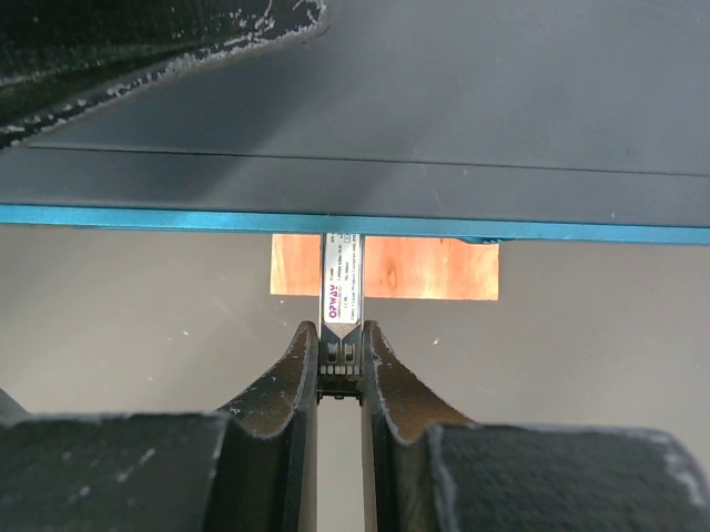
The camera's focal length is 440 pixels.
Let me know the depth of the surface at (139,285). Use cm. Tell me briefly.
Maybe 40.1 cm.
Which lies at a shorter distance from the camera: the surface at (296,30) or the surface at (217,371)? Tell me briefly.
Closer: the surface at (296,30)
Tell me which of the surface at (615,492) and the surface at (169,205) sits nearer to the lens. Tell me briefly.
The surface at (615,492), by the look of it.
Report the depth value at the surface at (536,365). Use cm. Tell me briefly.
It's 44.0 cm away.
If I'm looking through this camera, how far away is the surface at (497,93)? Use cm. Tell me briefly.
Roughly 12.6 cm from the viewpoint.
